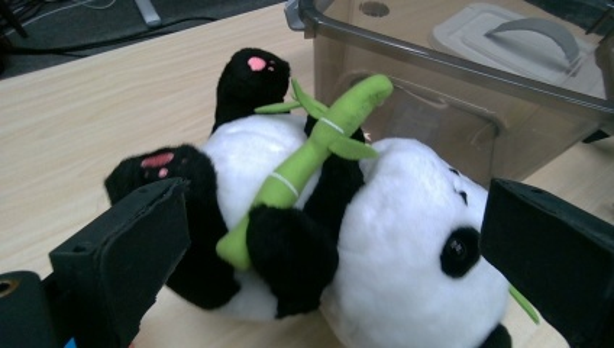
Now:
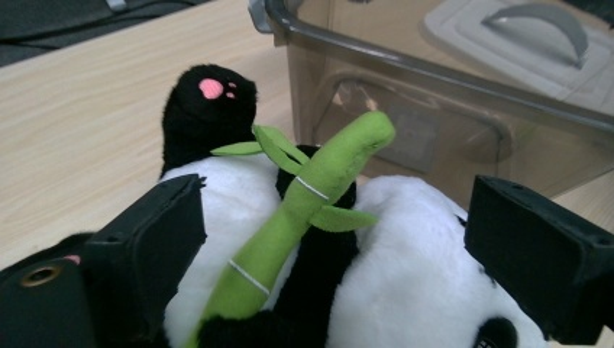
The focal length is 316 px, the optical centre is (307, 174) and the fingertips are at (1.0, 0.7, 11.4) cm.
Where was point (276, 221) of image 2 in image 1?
[304, 148]
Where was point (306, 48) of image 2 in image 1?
[330, 37]
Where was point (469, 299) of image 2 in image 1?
[444, 206]
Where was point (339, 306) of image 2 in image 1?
[348, 216]
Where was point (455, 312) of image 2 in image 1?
[433, 213]
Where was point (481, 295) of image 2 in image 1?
[454, 205]
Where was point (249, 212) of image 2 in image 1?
[284, 147]
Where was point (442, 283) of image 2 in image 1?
[424, 193]
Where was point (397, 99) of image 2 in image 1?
[405, 95]
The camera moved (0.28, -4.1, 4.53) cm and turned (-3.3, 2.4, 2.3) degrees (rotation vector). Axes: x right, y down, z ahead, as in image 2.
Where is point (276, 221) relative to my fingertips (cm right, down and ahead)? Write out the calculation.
Same point in image 1: (304, 148)
Lens distortion: small
With the camera's turn undone = (304, 148) rotated by (3.3, -2.4, -2.3) degrees = (289, 130)
Shift in y = 130 - 221 = -91 px
Pixels from centre = 130 - 174 = -44 px
Depth = (focal length * move down - pixels from centre * move ahead) / shift = (316 * (-4.1) - (-44) * 4.53) / (-91) = (-1295.6 - (-199.32)) / (-91) = -1096.28 / (-91) = 12.0 cm
Right of the camera = (x - centre x) * depth / focal length = (276 - 307) * 12.0 / 316 = -1.2 cm
Down from the camera = (y - centre y) * depth / focal length = (221 - 174) * 12.0 / 316 = 1.8 cm
Offset = (right, down, depth) - fingertips = (-1.2, 1.8, 12.0) - (1.0, 0.7, 11.4) = (-2.2, 1.1, 0.6) cm
Between the fingers? maybe
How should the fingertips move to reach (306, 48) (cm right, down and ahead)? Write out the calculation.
Same point in image 1: (330, 37)
Lens distortion: small
With the camera's turn undone = (330, 37) rotated by (3.3, -2.4, -2.3) degrees = (311, 15)
Shift in y = 15 - 48 = -33 px
Pixels from centre = 15 - 174 = -159 px
Depth = (focal length * move down - pixels from centre * move ahead) / shift = (316 * (-4.1) - (-159) * 4.53) / (-33) = (-1295.6 - (-720.27)) / (-33) = -575.33 / (-33) = 17.4 cm
Right of the camera = (x - centre x) * depth / focal length = (306 - 307) * 17.4 / 316 = -0.1 cm
Down from the camera = (y - centre y) * depth / focal length = (48 - 174) * 17.4 / 316 = -6.9 cm
Offset = (right, down, depth) - fingertips = (-0.1, -6.9, 17.4) - (1.0, 0.7, 11.4) = (-1.1, -7.6, 6.0) cm
Between the fingers? no
